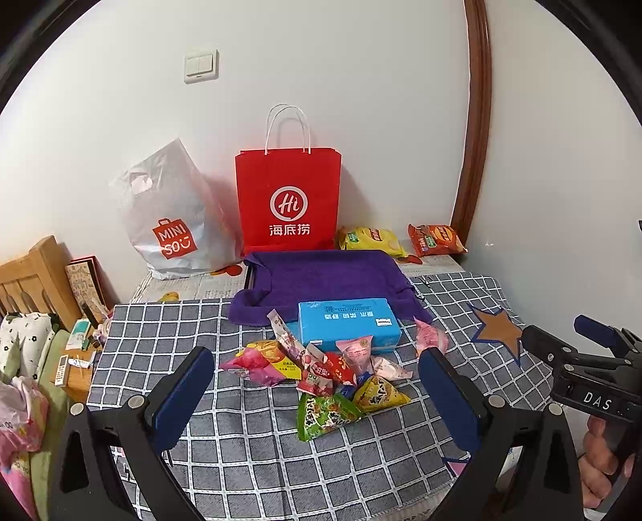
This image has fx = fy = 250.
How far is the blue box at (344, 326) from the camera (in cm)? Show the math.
Actual size ≈ 15.6 cm
Edges: (298, 328), (398, 324)
Size in pixels = √((398 − 298)² + (328 − 324)²) = 100 px
Distance from the camera = focal length × actual size ÷ size in pixels = 250 × 15.6 ÷ 100 = 39.0 cm
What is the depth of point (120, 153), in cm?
44.1
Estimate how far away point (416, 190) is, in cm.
68.0
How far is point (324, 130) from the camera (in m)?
0.54
